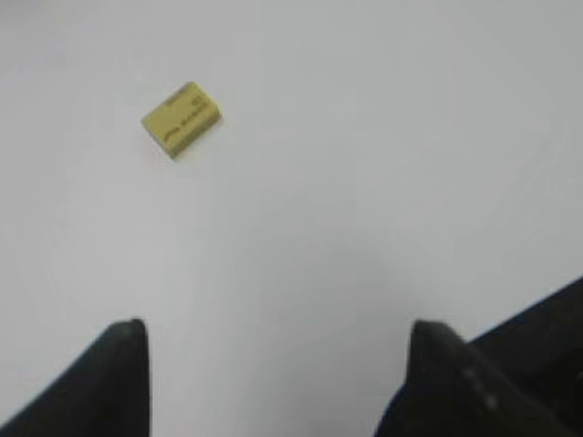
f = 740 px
How far ahead, along the approach direction, is the small yellow eraser at (x=188, y=112) from the gripper fingers?
9.3in

How far do I shift left or right to line up with the small yellow eraser at (x=188, y=112)?
1.5in left

